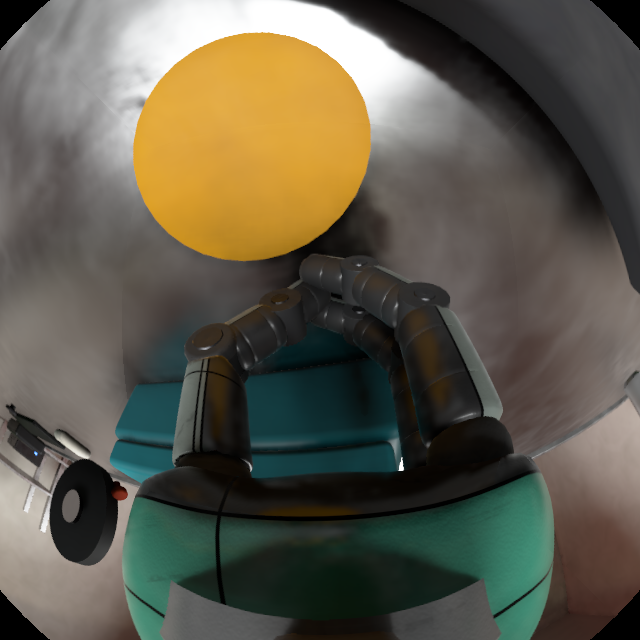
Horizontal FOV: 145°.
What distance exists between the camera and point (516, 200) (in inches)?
3.79

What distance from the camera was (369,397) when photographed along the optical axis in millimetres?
135

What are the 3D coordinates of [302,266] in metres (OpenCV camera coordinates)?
(-0.008, -0.024, 0.111)

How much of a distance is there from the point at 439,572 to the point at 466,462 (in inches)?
0.86

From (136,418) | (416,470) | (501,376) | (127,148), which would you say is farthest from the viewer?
(501,376)

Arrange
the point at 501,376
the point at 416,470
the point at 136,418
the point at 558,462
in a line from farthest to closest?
the point at 558,462 > the point at 501,376 > the point at 136,418 > the point at 416,470

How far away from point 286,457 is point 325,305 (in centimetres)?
7.9

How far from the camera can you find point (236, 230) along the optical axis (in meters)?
0.10

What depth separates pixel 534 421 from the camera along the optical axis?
10.81 inches

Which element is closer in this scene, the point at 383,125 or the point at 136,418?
the point at 383,125

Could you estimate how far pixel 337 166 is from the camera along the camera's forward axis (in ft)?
0.28

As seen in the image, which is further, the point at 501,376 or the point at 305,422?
the point at 501,376

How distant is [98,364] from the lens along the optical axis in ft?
0.57

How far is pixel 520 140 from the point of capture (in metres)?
0.07

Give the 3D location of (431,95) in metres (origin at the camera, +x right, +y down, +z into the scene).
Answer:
(0.048, -0.097, 0.070)

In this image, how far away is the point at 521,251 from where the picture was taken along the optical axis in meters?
0.11

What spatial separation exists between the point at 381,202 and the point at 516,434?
0.43 m

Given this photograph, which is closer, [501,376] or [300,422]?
[300,422]

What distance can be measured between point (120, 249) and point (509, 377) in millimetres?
323

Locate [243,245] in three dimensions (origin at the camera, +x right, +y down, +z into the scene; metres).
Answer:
(-0.033, -0.033, 0.104)

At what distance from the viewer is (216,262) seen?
12.1cm

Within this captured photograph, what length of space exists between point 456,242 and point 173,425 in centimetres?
20.5

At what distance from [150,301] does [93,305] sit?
0.201 feet
